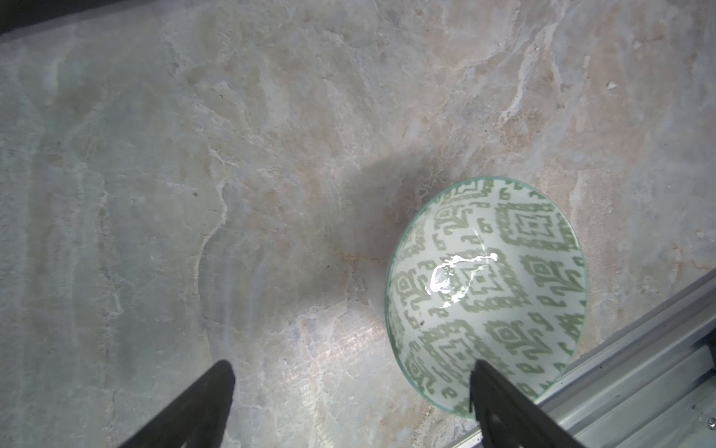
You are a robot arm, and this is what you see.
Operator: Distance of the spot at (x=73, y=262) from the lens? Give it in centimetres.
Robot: 15.0 centimetres.
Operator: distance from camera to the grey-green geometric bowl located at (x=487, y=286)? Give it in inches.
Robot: 6.9 inches.
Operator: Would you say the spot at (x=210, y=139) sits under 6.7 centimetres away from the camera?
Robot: No.
